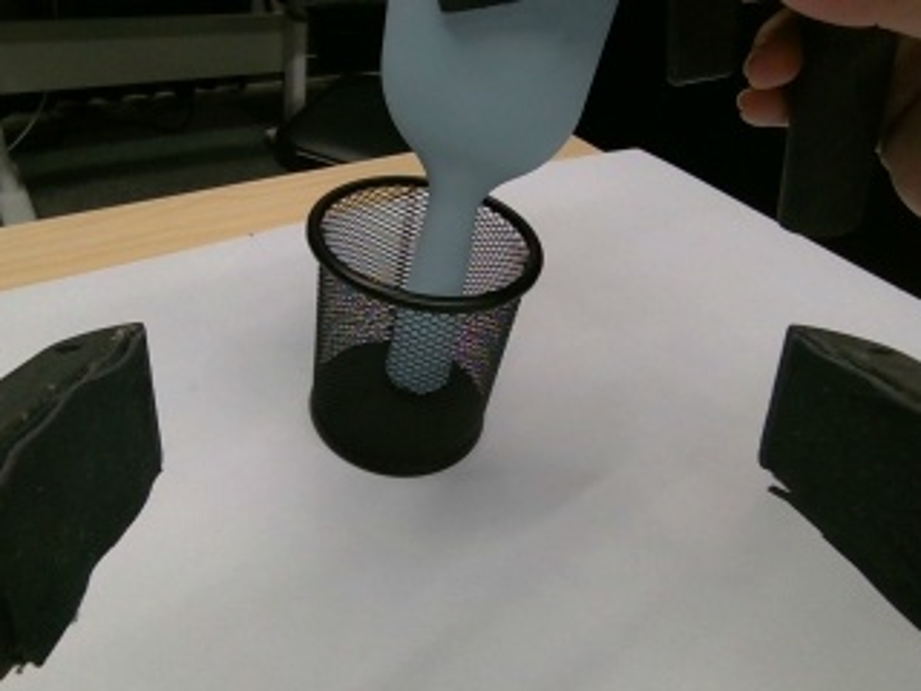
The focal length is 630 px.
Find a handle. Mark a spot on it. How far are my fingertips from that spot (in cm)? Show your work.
Where the fingertips would meet: at (475, 357), depth: about 11.2 cm
Handle: at (838, 96), depth: about 17.8 cm
Forward = object depth - fingertip depth = 17.8 - 11.2 = 6.6 cm
Right of the fingertips: about 11.0 cm
Down from the fingertips: about -7.4 cm
Straight-line distance = sqrt(forward^2 + right^2 + down^2) = sqrt(6.6^2 + 11.0^2 + (-7.4)^2) = 14.8 cm
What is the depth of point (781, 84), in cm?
18.6
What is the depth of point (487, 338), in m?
0.23
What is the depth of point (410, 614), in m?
0.23
